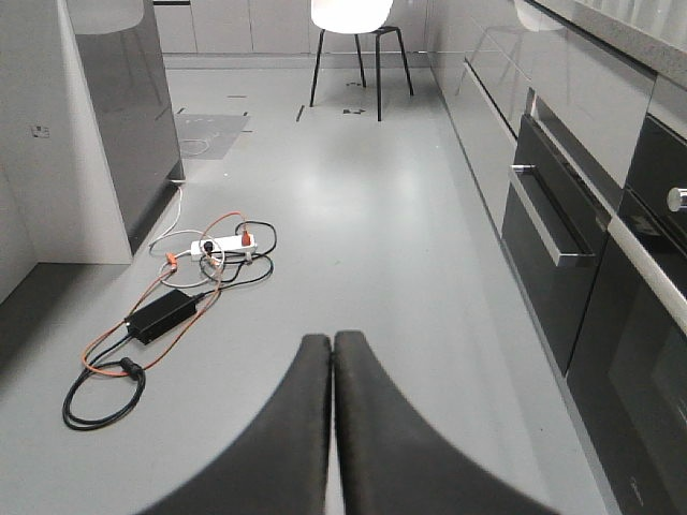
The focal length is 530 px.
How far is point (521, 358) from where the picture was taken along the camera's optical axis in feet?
4.532

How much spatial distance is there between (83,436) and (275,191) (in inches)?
48.97

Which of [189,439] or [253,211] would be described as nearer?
[189,439]

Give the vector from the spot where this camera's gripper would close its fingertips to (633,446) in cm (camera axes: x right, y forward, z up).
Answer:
(50.7, 77.5, -32.5)

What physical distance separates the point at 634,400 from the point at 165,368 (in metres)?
1.046

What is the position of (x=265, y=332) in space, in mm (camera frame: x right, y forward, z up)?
(-181, 1479, -271)

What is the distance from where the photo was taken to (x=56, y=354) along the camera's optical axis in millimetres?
1423

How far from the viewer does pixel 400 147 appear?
2.597 meters

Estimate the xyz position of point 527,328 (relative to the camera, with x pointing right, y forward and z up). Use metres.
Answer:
(0.544, 1.474, -0.259)

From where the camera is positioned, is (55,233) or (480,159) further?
(480,159)

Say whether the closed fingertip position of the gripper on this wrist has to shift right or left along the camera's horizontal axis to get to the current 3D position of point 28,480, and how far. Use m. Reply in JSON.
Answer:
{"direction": "left", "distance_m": 0.626}

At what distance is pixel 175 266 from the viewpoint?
68.72 inches

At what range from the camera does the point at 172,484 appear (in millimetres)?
1095

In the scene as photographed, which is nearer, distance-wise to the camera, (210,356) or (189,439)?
(189,439)

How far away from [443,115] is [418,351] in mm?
1860

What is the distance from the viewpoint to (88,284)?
1682 mm

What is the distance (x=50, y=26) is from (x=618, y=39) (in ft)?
4.288

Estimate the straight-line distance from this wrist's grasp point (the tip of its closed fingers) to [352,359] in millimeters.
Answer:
21

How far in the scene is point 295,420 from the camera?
0.081m

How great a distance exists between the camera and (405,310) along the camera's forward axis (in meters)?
1.549

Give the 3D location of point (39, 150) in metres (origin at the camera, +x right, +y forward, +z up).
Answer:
(-0.854, 1.572, 0.248)

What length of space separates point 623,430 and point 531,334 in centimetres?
52.8

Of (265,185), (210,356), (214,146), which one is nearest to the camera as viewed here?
(210,356)

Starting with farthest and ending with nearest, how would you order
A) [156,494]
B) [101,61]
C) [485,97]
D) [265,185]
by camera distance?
[265,185], [485,97], [101,61], [156,494]

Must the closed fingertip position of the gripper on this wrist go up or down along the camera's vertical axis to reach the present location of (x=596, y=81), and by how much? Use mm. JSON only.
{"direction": "up", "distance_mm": 317}

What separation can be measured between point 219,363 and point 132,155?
0.824 meters

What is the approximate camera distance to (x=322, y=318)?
1527 millimetres
